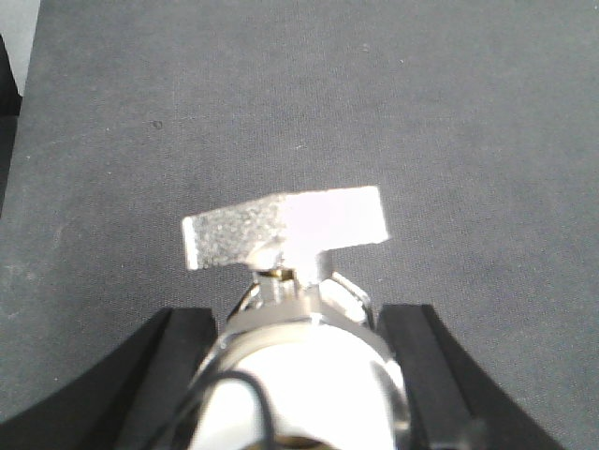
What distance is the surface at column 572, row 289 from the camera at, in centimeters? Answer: Approximately 35.1 centimeters
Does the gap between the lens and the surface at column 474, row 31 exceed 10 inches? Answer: Yes
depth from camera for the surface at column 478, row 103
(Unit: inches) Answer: Approximately 16.2 inches
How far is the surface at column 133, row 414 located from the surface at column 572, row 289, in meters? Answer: Approximately 0.362 meters
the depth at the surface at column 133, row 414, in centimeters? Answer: Approximately 8.2 centimeters
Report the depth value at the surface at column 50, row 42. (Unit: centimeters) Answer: Approximately 46.2 centimeters
